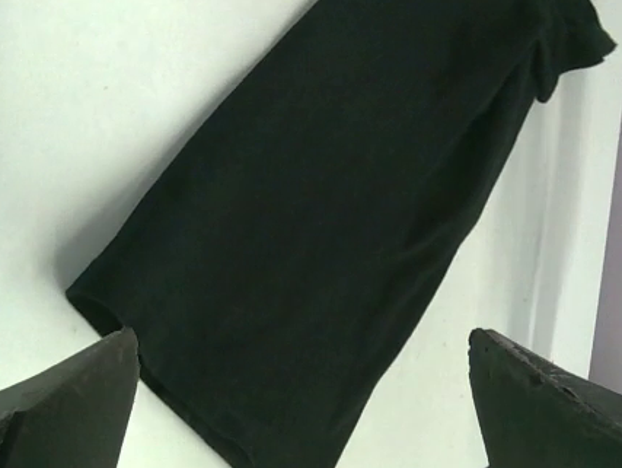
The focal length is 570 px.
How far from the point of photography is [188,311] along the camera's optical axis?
0.254 m

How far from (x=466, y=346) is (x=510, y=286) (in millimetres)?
95

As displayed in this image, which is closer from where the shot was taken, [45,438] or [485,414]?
[45,438]

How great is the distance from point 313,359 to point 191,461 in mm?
87

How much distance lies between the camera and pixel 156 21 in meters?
0.241

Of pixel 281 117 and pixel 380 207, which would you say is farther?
pixel 380 207

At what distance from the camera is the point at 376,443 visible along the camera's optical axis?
0.392m

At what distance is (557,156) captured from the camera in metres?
0.603

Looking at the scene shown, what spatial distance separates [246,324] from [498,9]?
0.317m

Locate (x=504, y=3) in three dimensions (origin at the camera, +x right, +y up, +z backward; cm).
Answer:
(14.6, 17.3, -44.2)

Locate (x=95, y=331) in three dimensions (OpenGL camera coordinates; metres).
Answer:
(-0.088, -0.040, -0.227)

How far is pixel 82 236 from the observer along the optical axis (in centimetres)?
22.3

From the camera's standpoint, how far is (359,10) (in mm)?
331

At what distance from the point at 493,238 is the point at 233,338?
0.307 meters

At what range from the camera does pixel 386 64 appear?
0.354 metres

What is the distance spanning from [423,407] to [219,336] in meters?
0.231

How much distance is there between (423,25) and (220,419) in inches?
10.89

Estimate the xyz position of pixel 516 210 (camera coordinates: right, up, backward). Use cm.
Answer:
(19.1, 2.1, -53.4)

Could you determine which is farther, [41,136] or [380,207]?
[380,207]

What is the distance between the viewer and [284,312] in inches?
11.82

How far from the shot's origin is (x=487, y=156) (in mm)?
440

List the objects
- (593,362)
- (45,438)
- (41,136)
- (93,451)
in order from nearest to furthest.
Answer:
(45,438) < (93,451) < (41,136) < (593,362)

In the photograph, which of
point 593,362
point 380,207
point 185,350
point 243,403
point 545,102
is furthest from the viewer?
point 593,362
